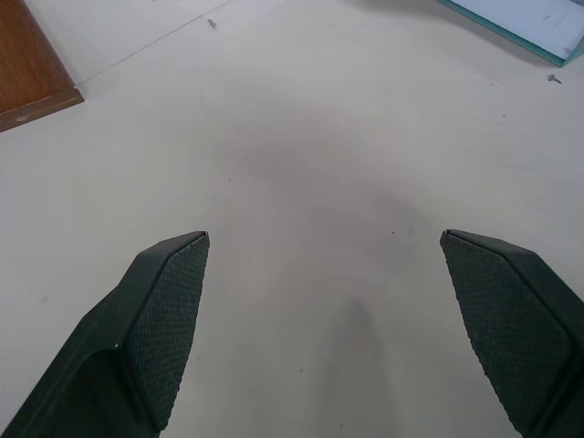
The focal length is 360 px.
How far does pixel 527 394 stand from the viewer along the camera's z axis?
0.214ft

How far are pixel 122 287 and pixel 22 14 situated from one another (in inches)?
9.61

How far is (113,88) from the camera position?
0.641 feet

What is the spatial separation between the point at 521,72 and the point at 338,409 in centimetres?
22.3

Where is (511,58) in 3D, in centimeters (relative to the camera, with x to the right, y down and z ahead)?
(13.9, -10.3, 22.4)

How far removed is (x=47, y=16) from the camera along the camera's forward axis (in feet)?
0.76

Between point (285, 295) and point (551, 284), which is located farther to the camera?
point (285, 295)

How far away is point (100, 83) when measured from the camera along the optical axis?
197 millimetres

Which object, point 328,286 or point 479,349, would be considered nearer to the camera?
point 479,349

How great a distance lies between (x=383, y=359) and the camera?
0.12 metres

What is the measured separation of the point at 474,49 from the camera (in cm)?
22.8

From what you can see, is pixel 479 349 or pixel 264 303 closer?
pixel 479 349

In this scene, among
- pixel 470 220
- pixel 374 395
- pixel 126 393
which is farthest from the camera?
pixel 470 220

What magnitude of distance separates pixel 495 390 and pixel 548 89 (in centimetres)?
20.7

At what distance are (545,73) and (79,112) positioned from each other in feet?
0.88

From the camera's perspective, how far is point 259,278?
13.0 cm

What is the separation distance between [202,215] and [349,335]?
2.87 inches

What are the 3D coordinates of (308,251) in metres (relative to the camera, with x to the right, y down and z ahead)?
(0.007, 0.012, 0.140)

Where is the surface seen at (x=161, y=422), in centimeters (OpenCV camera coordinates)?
(-2.5, 3.8, 6.8)

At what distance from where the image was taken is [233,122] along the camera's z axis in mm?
181

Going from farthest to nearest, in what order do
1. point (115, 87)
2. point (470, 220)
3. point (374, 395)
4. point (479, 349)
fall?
point (115, 87) > point (470, 220) > point (374, 395) > point (479, 349)

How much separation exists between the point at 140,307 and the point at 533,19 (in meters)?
0.27

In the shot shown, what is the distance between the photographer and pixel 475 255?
0.09 m
